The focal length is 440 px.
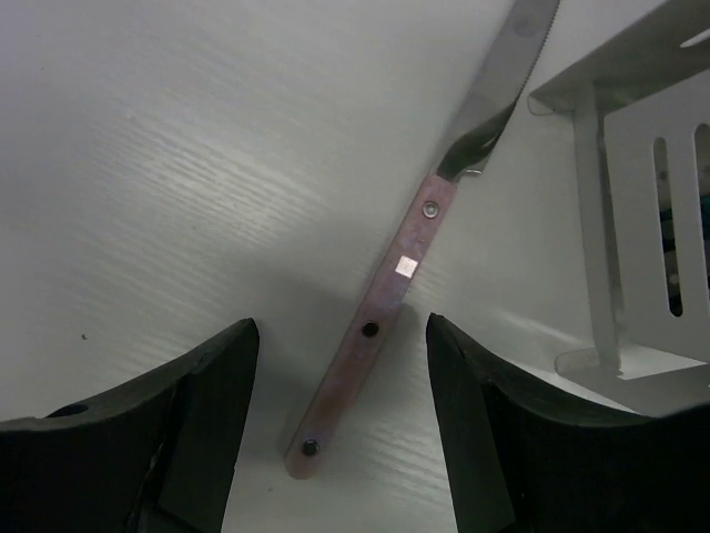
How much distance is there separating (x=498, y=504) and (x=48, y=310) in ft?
0.478

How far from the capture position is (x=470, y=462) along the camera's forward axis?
0.093m

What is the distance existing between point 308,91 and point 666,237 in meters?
0.122

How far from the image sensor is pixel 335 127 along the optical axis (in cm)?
15.3

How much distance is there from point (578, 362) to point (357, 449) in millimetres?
91

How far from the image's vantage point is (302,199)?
0.153 metres

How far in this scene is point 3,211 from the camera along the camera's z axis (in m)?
0.139

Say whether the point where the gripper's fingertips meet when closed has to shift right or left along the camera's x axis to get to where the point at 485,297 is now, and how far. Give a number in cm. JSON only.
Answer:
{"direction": "right", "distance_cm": 5.3}

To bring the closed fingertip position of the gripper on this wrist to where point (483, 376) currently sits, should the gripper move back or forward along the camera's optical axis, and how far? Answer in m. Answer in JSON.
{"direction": "back", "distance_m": 0.059}

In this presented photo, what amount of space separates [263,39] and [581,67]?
0.105 m

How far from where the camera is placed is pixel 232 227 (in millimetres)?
150

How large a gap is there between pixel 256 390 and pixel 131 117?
101 millimetres

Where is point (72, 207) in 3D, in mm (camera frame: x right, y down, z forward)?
(-93, -20, 142)

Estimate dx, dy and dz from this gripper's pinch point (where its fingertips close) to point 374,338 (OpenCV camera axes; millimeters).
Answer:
(11, 5, 5)

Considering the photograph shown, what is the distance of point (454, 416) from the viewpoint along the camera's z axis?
0.108m

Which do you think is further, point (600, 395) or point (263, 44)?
point (600, 395)

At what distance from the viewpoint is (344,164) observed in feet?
0.506

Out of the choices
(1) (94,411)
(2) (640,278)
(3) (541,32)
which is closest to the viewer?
(1) (94,411)

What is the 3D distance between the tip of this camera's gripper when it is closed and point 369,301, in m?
0.013

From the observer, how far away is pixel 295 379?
155mm

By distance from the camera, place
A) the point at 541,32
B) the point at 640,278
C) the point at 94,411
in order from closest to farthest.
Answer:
the point at 94,411 < the point at 640,278 < the point at 541,32

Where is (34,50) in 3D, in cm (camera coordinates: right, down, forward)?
(-10.3, -7.0, 13.8)

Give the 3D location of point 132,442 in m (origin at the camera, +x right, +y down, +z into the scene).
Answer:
(-0.034, 0.026, 0.066)

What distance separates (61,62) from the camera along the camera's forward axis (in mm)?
139

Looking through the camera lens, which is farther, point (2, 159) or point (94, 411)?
point (2, 159)

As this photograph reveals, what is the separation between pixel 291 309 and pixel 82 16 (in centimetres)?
11.6

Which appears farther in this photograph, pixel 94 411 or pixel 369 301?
pixel 369 301
